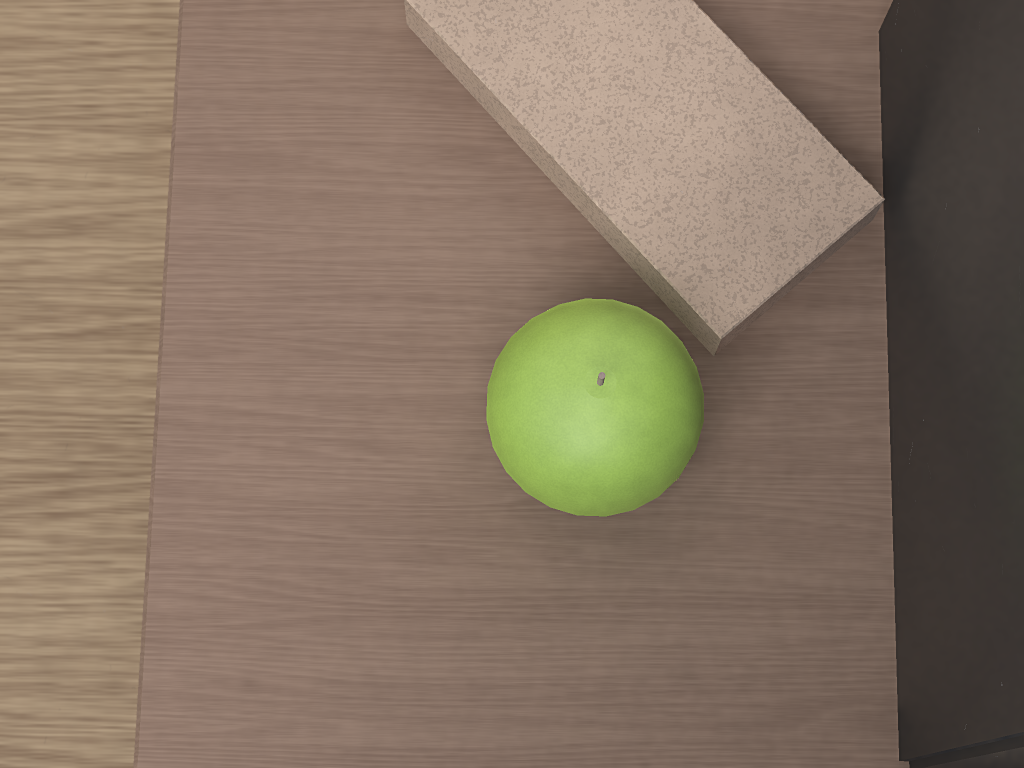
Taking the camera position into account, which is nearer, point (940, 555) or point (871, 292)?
point (940, 555)

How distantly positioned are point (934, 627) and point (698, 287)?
6.46 inches

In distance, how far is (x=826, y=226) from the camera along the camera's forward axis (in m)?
0.745

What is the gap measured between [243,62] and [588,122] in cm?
15.3

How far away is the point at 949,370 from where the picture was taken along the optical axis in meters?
0.654

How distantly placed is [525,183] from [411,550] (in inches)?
6.37

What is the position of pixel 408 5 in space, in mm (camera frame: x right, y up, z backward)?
(-43, 157, -771)

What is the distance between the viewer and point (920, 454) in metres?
0.696

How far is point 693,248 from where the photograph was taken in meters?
0.742

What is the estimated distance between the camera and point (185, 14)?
0.795m

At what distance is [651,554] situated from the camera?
73.9cm

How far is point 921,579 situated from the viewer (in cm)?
68.9

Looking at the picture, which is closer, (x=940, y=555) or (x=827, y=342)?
(x=940, y=555)

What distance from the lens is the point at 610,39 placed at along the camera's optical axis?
2.506 feet

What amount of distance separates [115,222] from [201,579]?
729 mm

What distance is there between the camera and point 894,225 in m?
0.753

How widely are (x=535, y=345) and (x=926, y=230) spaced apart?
15.3 centimetres

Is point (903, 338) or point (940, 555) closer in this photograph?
point (940, 555)

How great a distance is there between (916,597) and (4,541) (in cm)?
83.8

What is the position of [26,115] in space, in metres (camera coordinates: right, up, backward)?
(-0.375, 0.208, -1.433)

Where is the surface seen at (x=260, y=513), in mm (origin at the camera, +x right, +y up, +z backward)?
(-101, -52, -741)
